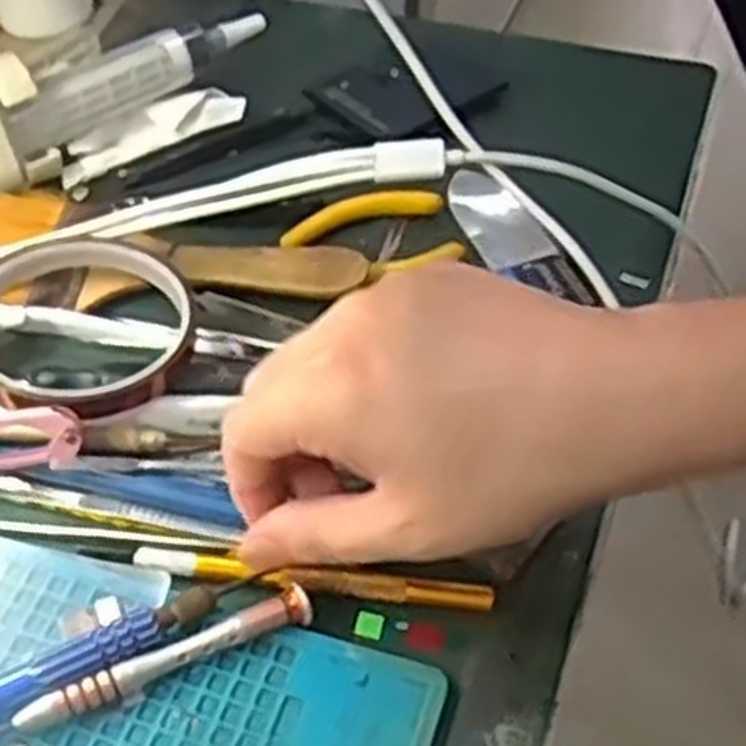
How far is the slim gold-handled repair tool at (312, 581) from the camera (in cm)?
35.7
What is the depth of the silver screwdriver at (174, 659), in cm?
33.6
